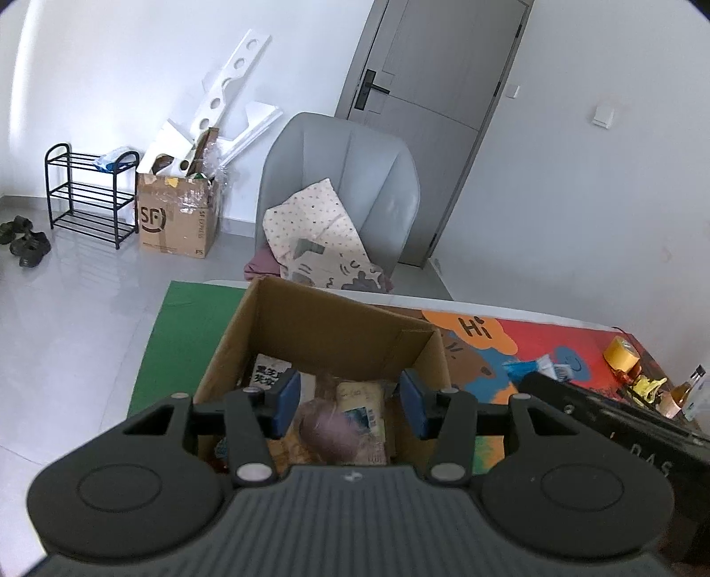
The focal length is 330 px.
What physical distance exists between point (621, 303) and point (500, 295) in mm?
680

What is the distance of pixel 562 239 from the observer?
1163mm

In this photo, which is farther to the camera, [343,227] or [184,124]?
[184,124]

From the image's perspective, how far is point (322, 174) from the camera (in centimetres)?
94.0

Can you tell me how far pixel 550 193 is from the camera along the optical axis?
123.4 cm

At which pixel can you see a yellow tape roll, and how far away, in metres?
(621, 353), 0.514 metres

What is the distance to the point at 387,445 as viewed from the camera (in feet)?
0.85

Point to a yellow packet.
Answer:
(648, 388)

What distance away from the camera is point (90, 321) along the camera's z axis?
1073 mm

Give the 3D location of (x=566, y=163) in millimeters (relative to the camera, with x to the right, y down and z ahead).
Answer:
(945, -592, 1141)

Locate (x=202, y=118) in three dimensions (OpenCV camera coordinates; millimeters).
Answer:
(-747, -899, 1358)

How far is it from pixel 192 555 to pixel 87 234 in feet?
7.00

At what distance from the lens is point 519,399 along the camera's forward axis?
0.304 feet

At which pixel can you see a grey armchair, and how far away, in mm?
(346, 177), 972 mm

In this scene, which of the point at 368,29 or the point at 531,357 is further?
the point at 368,29

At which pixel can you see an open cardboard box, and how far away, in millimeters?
(329, 328), 275 millimeters

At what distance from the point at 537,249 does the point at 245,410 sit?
1514mm

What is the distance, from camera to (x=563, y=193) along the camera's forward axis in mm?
1160

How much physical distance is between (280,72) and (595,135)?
4.973 ft

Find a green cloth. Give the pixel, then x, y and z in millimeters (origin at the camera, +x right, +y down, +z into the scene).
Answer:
(187, 333), at (-171, 37, 313)

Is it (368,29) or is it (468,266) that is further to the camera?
(468,266)

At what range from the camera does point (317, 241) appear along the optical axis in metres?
0.94

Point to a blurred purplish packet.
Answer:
(322, 428)
